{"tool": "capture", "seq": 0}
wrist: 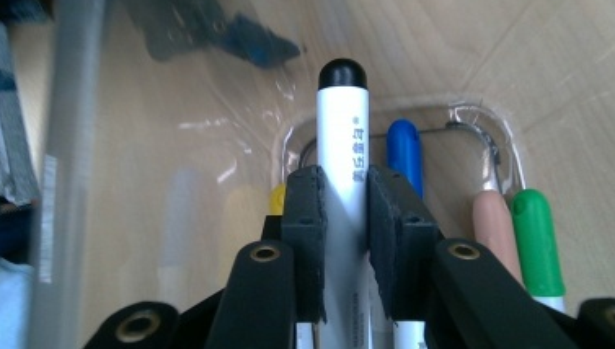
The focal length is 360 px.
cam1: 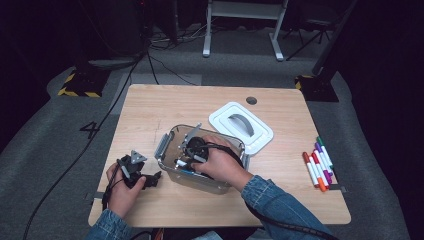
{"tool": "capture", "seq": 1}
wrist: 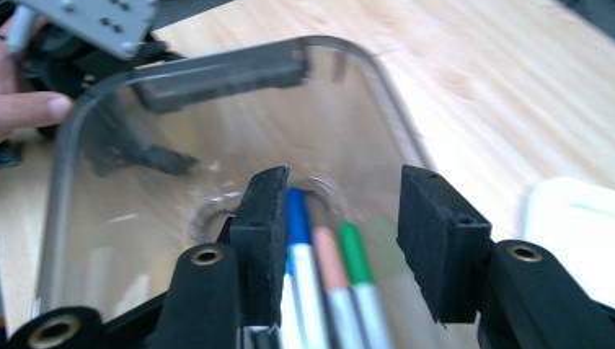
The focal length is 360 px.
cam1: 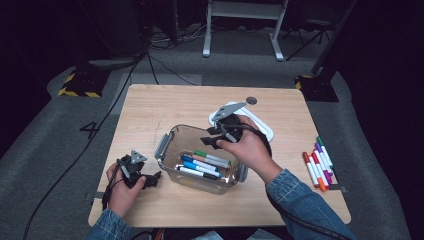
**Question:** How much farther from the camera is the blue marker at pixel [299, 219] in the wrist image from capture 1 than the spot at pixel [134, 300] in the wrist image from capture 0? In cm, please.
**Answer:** 7.5 centimeters

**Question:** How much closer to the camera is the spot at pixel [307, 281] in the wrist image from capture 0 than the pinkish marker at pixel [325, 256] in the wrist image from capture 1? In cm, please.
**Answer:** 17.4 centimeters

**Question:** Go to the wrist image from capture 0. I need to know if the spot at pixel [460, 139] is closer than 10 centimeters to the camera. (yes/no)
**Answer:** no

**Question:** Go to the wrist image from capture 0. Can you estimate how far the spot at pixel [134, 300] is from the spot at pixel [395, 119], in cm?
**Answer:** 16.6 centimeters

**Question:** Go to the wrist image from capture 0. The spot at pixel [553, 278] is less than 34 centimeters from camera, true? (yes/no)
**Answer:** yes

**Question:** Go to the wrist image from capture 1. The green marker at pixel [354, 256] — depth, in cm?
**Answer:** 24.7 centimeters

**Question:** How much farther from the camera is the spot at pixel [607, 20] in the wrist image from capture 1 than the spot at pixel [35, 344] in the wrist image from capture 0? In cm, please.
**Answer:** 111.8 centimeters

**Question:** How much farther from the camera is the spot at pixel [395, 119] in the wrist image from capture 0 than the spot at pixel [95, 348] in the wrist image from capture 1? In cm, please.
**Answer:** 13.5 centimeters

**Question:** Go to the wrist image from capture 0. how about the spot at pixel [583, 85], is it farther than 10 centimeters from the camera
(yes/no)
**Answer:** yes

